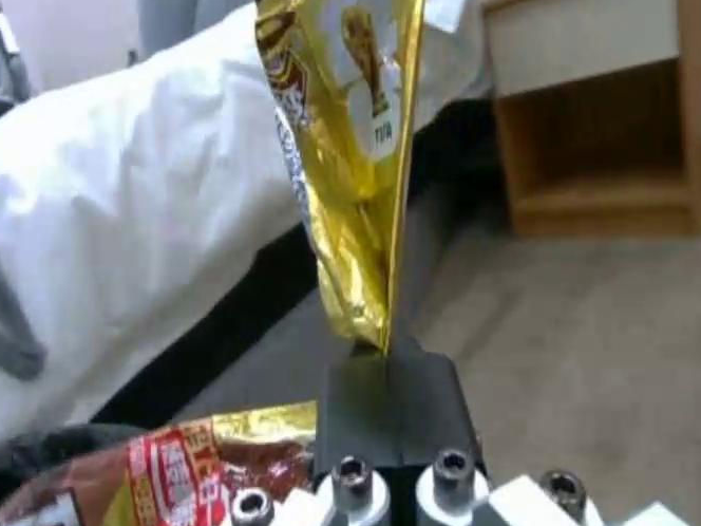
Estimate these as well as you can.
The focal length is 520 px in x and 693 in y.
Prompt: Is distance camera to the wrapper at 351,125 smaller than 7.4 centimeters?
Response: nope

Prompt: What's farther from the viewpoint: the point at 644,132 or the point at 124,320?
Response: the point at 644,132

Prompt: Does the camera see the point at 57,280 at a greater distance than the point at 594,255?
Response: nope

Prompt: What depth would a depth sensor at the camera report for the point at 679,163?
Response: ~114.1 centimeters

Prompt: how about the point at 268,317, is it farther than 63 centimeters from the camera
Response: yep

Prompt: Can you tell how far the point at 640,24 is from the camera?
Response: ~97.4 centimeters

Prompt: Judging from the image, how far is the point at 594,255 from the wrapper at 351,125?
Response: ~111.8 centimeters

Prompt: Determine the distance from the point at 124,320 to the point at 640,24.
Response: ~96.3 centimeters

